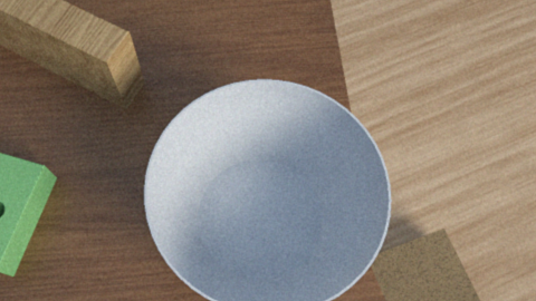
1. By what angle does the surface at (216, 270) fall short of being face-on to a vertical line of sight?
~59°.
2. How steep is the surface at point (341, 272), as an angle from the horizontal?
~72°.
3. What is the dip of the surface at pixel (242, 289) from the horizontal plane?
~62°.
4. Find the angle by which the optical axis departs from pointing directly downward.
~22°.
